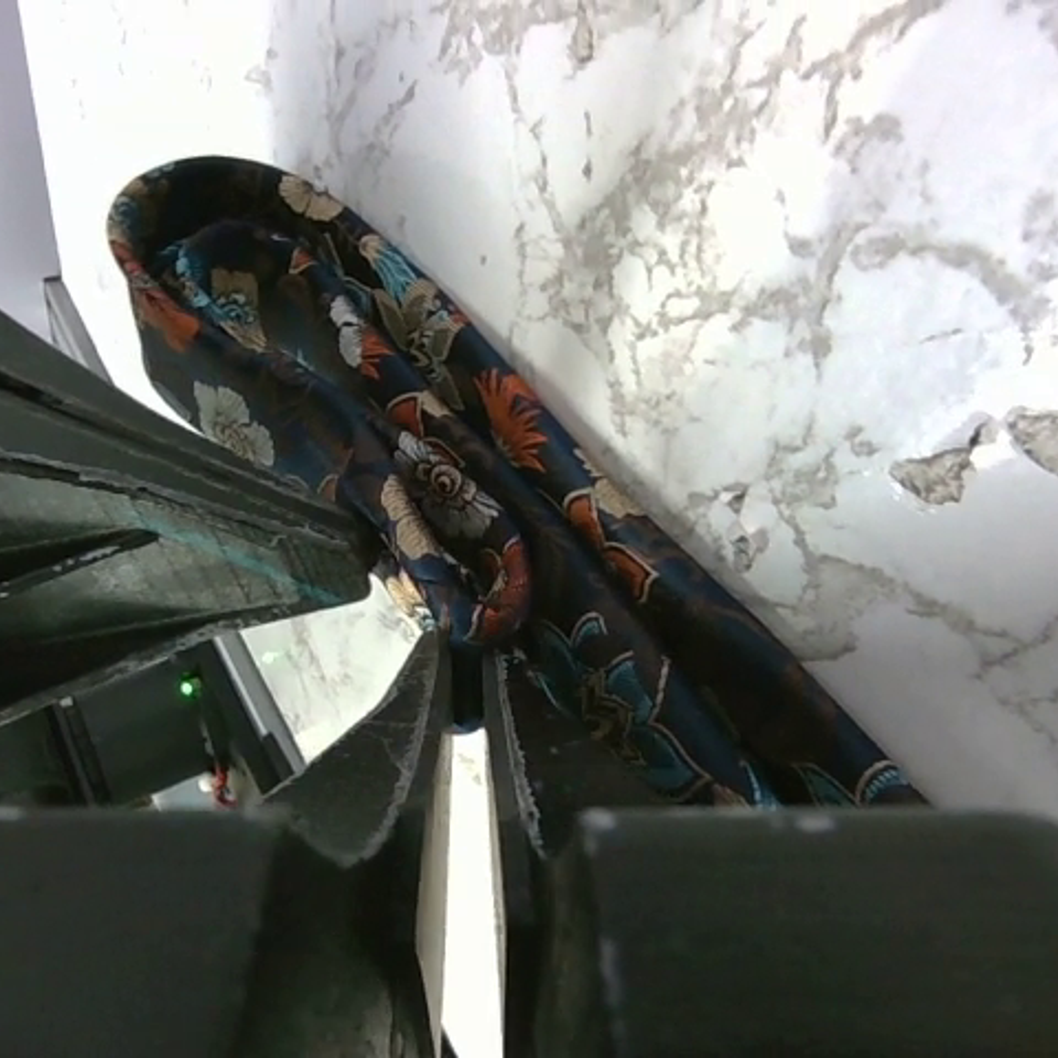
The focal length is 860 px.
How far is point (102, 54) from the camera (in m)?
0.31
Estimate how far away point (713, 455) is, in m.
0.12
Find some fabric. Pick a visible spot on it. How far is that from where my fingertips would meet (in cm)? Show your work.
Where the fingertips would meet: at (469, 651), depth: about 14.9 cm
Fabric: at (408, 375), depth: about 16.4 cm
Forward = object depth - fingertip depth = 16.4 - 14.9 = 1.5 cm
Right of the fingertips: about -1.2 cm
Down from the fingertips: about -5.0 cm
Distance = sqrt(forward^2 + right^2 + down^2) = sqrt(1.5^2 + (-1.2)^2 + (-5.0)^2) = 5.4 cm
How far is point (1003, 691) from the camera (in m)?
0.09
